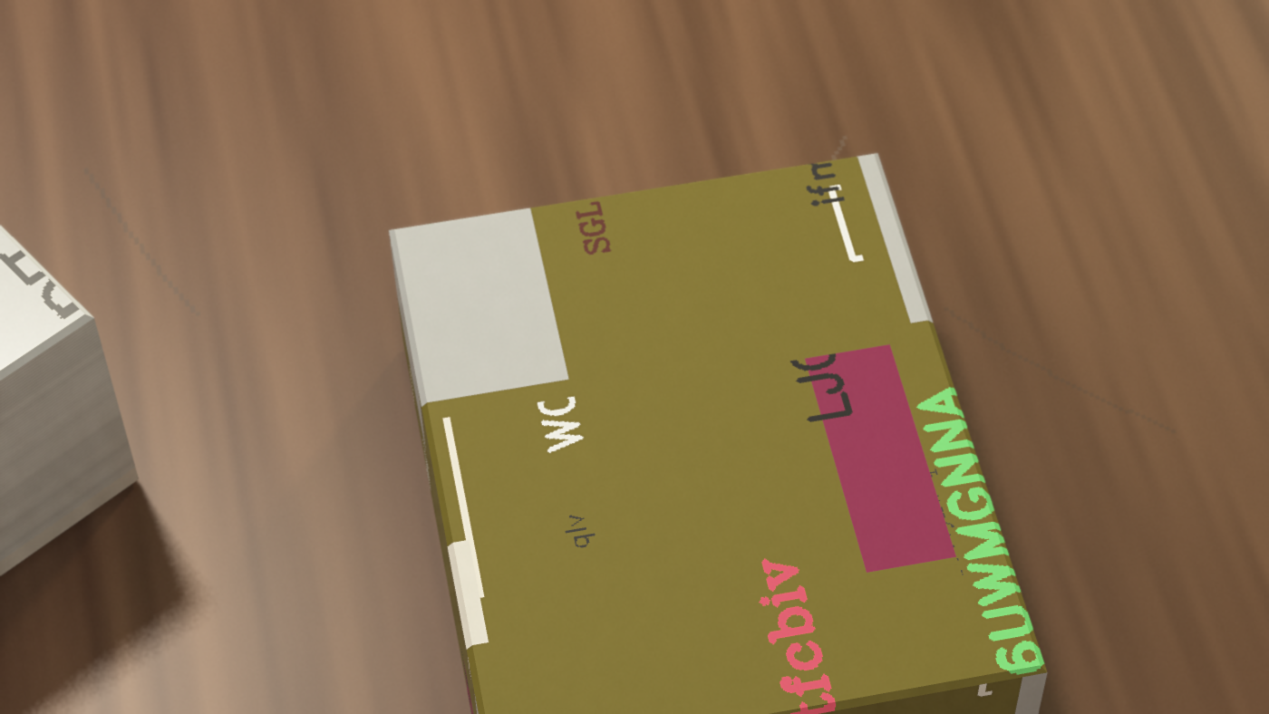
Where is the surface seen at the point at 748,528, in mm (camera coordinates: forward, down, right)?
(363, 22, 15)

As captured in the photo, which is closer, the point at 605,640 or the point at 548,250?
the point at 605,640

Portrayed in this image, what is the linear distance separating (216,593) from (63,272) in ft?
0.211

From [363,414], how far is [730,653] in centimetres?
8.3

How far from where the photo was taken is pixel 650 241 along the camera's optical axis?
0.391 meters

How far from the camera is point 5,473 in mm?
378

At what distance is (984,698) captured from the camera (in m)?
0.353

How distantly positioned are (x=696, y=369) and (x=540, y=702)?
55 millimetres

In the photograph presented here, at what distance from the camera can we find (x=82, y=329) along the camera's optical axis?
14.56 inches

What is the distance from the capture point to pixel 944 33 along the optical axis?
0.453 metres

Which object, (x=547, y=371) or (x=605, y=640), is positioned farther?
(x=547, y=371)

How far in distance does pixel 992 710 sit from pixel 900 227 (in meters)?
0.074

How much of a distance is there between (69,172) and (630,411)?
11.5cm

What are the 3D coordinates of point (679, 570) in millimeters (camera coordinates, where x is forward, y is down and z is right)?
(359, 28, 6)

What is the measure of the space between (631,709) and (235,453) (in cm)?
8.7

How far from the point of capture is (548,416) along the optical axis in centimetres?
37.4

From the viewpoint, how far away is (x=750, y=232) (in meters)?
0.392

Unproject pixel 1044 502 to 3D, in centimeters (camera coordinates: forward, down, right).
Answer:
(39.9, 2.1, 5.9)

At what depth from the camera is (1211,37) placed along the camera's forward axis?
45.2 centimetres

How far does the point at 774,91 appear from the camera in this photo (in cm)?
44.6

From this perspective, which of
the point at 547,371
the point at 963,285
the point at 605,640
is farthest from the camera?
the point at 963,285

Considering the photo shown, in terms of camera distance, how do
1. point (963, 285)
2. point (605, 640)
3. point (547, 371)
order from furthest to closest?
1. point (963, 285)
2. point (547, 371)
3. point (605, 640)

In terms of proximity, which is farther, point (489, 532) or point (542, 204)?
point (542, 204)
